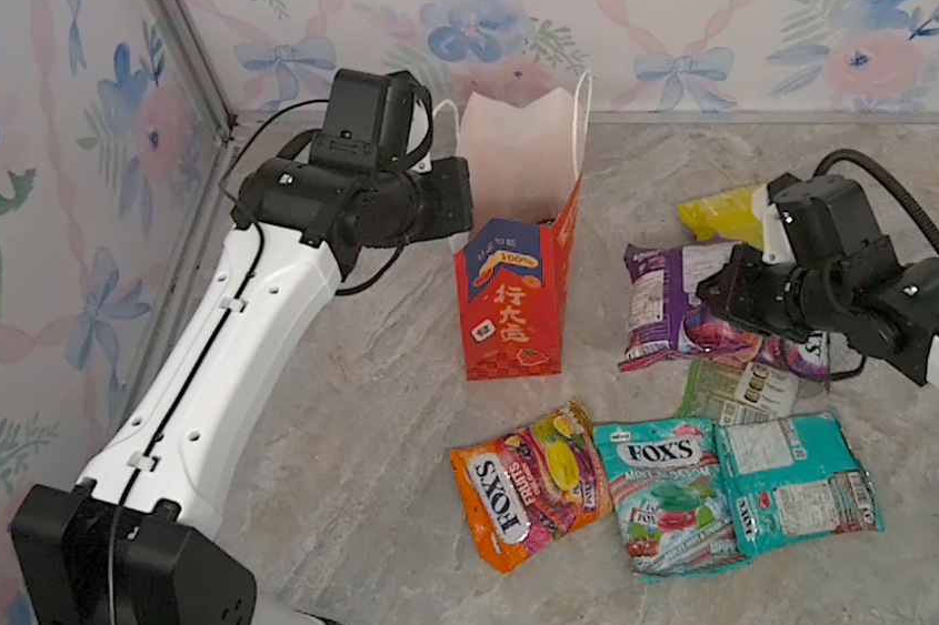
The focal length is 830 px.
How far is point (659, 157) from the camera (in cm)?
119.4
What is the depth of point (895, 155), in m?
1.197
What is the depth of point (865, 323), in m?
0.589
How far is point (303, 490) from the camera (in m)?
0.885
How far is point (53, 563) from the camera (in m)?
0.408
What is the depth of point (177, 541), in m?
0.403
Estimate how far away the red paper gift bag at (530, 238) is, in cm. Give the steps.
Edges: (514, 96), (545, 379)
Real span: about 32.9 cm
Span in the image = sqrt((545 - 514)^2 + (379 - 96)^2) = 285 px
Depth = focal length * real span / span in the image = 830 * 32.9 / 285 = 95.8 cm
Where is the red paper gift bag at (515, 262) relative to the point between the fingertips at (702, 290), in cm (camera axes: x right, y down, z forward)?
-18.7, -2.8, -0.8
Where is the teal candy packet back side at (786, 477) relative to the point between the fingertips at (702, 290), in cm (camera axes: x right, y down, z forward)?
9.2, 19.9, 3.5
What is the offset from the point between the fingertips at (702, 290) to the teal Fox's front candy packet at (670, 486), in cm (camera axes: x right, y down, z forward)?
-2.9, 20.6, 2.9
